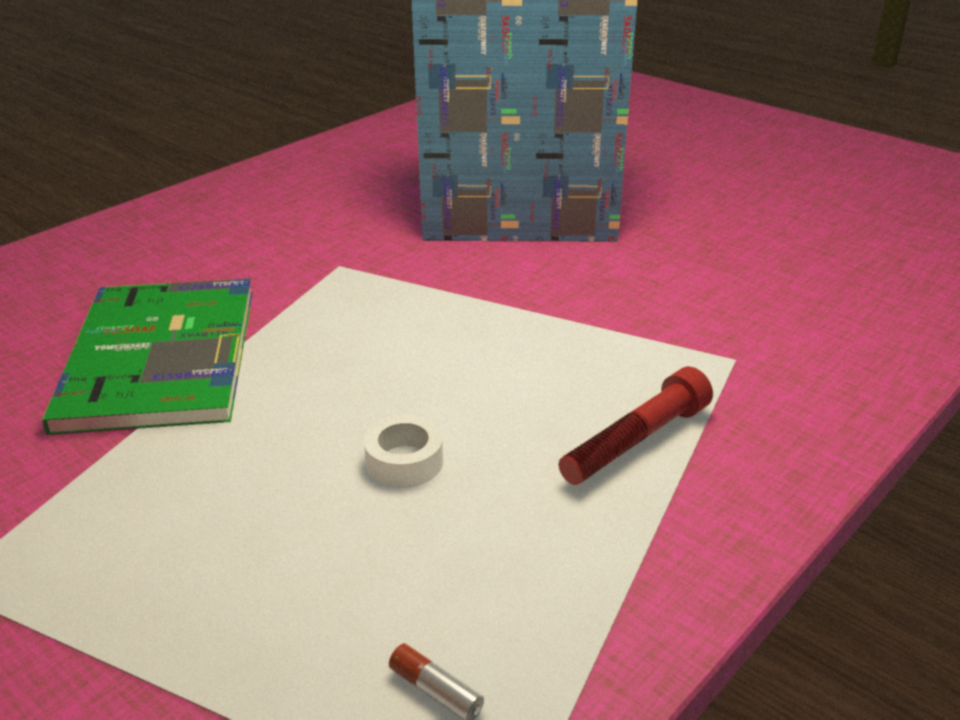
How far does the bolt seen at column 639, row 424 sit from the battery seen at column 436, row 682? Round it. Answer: 22cm
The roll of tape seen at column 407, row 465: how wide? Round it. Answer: 5cm
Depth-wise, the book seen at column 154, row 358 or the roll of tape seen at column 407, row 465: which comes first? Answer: the roll of tape
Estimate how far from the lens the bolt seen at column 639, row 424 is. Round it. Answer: 62cm
